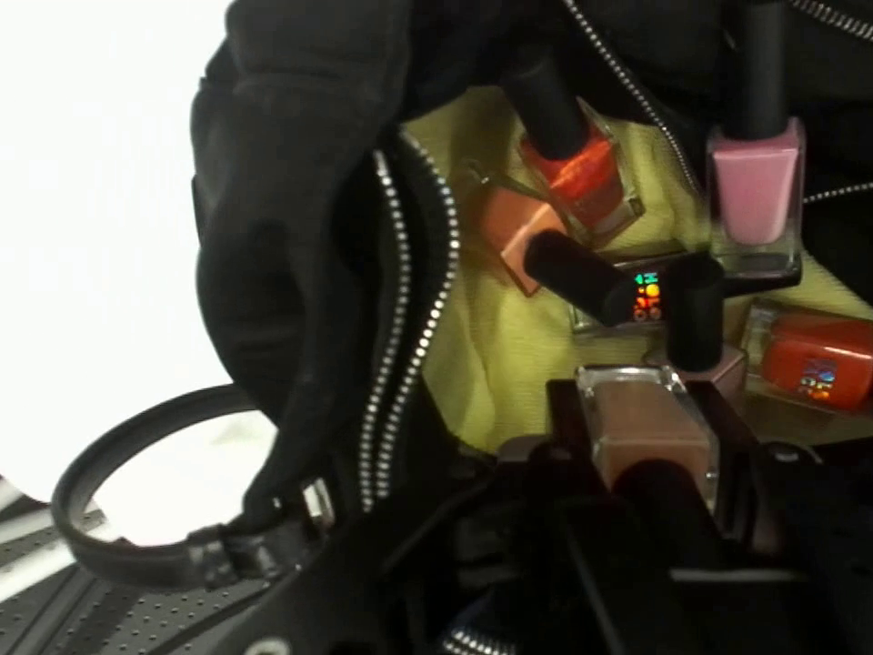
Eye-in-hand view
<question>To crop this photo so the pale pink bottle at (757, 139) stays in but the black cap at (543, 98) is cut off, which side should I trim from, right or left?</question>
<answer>Left.</answer>
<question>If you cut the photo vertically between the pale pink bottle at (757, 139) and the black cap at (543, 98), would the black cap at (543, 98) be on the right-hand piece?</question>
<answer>No.</answer>
